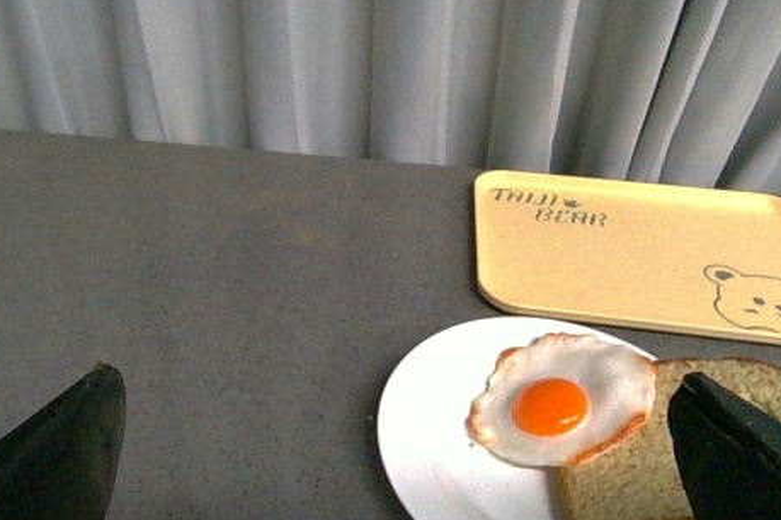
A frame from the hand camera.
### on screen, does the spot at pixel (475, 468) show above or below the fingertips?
below

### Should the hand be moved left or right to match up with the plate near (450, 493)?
right

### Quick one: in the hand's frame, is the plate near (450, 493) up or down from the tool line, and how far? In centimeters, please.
22.3 centimeters down

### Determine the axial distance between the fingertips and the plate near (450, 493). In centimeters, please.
approx. 16.8 centimeters

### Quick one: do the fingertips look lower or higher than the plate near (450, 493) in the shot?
higher

